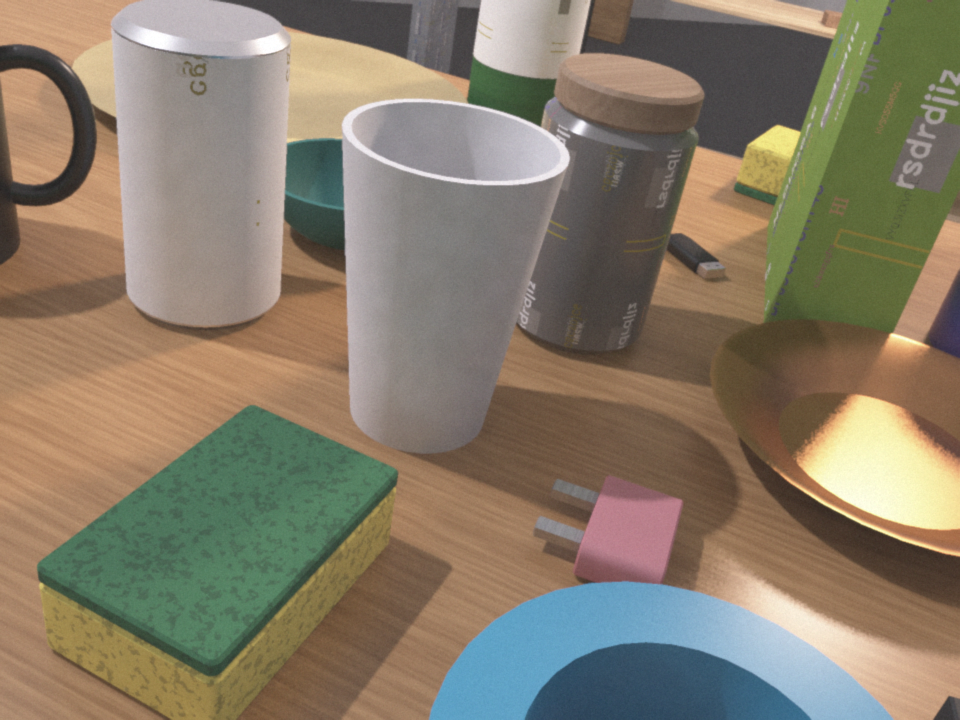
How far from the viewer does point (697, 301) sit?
49.1 cm

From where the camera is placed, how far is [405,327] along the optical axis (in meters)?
0.314

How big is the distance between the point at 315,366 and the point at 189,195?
0.276ft

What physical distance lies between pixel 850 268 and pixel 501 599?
0.252 meters

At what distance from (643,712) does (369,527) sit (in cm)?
9.6

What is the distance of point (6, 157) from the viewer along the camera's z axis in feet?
1.328

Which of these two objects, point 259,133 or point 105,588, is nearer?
point 105,588

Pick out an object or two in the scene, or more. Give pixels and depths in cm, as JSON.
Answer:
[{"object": "cup", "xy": [438, 260], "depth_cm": 29.6}, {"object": "sponge", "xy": [218, 565], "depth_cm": 24.6}]

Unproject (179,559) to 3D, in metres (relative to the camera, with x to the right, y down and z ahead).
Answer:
(-0.080, 0.053, 0.246)

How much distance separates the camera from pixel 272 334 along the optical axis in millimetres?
402

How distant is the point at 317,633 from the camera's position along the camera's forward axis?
27.3 centimetres

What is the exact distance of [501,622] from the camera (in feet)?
0.737

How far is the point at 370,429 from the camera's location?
1.150 ft

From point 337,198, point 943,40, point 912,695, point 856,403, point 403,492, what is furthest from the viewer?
point 337,198

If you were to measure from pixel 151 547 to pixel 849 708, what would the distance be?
180 millimetres

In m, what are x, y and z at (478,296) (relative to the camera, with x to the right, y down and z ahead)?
(-0.001, -0.021, 0.308)

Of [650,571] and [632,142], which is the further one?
[632,142]

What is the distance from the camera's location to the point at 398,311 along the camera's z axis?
0.312m
